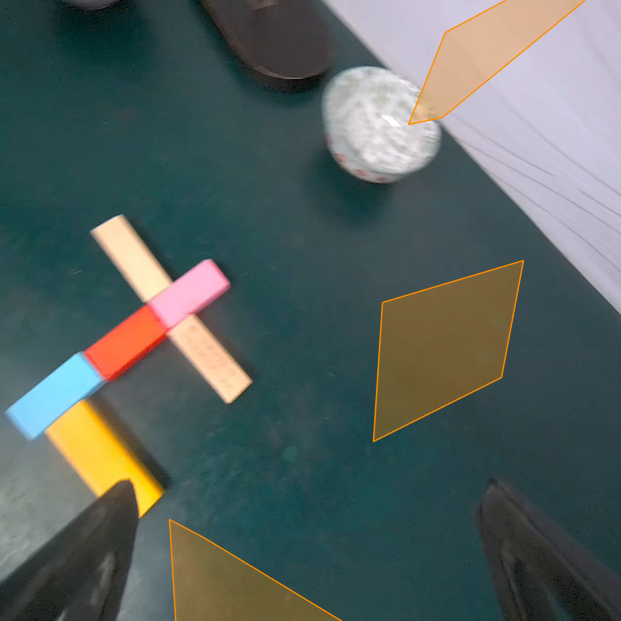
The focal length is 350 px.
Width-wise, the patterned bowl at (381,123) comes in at five inches.
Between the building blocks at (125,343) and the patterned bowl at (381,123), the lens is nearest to the building blocks.
